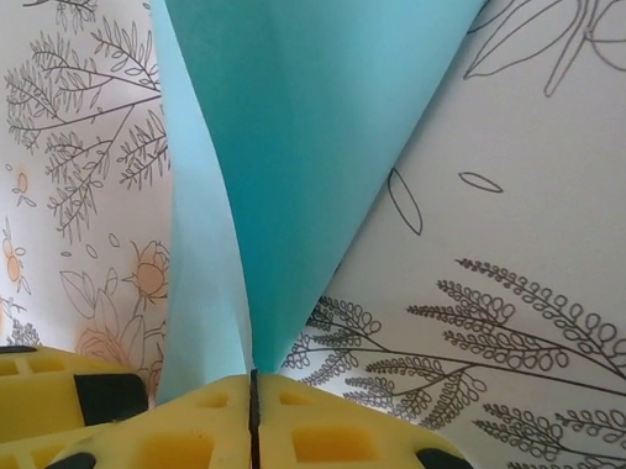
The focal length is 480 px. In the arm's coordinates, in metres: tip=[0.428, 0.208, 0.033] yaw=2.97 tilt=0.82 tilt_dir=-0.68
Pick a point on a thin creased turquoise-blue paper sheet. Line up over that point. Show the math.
Thin creased turquoise-blue paper sheet: pixel (309, 33)
Going straight down, the gripper lands at: (312, 367)
Gap right in the image ≈ 0.003 m
Gap up in the image ≈ 0.071 m
Image right, in the arm's axes = (cos(yaw), sin(yaw)) = (cos(2.97), sin(2.97)) = (-0.985, 0.171)
Image up, in the arm's axes = (-sin(yaw), cos(yaw)) = (-0.171, -0.985)
Move = gap right × image right + gap up × image up = 0.003 × (-0.985, 0.171) + 0.071 × (-0.171, -0.985) = (-0.015, -0.069) m
Goal = tip + move = (0.428, 0.208) + (-0.015, -0.069) = (0.413, 0.139) m
Distance to move = √((-0.015)² + (-0.069)²) = 0.071 m
Already lined up (within 0.02 m)? 0.071 ≥ 0.02, so no
